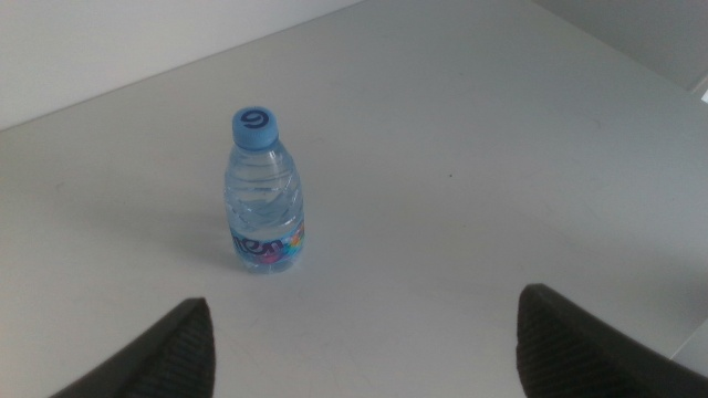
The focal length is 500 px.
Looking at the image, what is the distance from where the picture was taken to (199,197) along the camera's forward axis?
1.736ft

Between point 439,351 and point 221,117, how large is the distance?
0.377 meters

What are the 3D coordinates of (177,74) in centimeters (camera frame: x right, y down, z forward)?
(-23.3, -16.5, 66.8)

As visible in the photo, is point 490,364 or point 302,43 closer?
point 490,364

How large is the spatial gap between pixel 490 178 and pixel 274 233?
0.857 ft

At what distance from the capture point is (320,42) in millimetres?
726

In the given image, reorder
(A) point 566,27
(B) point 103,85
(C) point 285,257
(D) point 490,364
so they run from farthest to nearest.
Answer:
(A) point 566,27, (B) point 103,85, (C) point 285,257, (D) point 490,364

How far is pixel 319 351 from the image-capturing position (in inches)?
16.62

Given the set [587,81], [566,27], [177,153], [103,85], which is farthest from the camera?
[566,27]

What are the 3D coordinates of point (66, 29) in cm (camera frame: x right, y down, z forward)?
(-31.6, -18.8, 55.6)

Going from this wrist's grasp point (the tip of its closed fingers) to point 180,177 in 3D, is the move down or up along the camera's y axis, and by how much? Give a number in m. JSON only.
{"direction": "up", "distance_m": 0.055}

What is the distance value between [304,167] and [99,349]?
0.877ft

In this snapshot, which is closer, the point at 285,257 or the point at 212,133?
the point at 285,257

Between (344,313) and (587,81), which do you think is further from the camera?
(587,81)

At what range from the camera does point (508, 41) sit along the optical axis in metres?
0.735

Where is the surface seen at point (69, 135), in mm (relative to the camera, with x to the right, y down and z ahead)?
(-329, -74, 584)

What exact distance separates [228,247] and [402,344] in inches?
7.50

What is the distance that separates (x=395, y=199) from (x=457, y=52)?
0.295 m

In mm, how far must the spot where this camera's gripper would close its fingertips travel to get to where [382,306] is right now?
339

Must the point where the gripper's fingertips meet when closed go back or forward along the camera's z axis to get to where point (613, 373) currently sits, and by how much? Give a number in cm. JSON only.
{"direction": "back", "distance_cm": 3.9}

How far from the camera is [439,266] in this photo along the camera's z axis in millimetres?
482

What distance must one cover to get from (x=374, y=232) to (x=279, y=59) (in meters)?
0.322

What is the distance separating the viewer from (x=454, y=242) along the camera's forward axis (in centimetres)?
50.1

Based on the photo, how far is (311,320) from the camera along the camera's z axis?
1.445 feet

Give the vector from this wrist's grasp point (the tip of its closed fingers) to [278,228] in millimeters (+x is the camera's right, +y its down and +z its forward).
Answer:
(-68, -6, 306)

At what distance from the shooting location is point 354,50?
0.715 metres

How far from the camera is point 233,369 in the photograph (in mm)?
409
